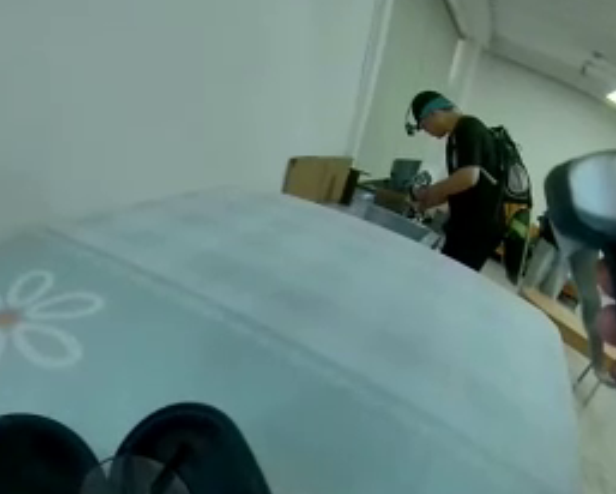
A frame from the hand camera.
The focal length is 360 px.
Along the depth axis, the surface at [197, 257] lies beyond the surface at [15, 473] by 11 inches.
Out of the surface at [298, 305] and the surface at [61, 480], the one further from the camera is the surface at [298, 305].
Measured from the camera, the surface at [128, 82] is 27 inches away.
The distance of the surface at [15, 473] from the surface at [15, 56] is about 25 inches.
The z-distance from the camera to the surface at [15, 56] is 18 inches.
The photo places the surface at [180, 224] at a depth of 18 inches.
A string stretched from the surface at [298, 305] to the surface at [128, 82] would measure 24 inches.
